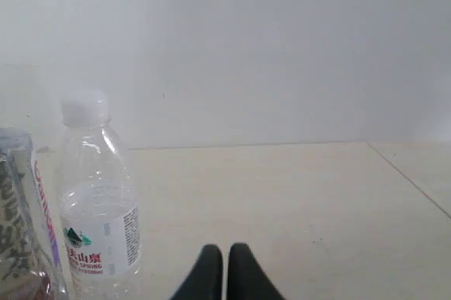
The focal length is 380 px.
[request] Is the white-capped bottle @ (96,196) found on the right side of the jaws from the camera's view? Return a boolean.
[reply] false
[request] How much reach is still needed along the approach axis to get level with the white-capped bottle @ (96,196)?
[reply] about 16.2 centimetres
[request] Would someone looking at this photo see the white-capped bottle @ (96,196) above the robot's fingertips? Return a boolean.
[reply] true
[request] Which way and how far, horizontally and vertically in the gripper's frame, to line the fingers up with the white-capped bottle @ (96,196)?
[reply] left 9.7 centimetres / down 4.7 centimetres
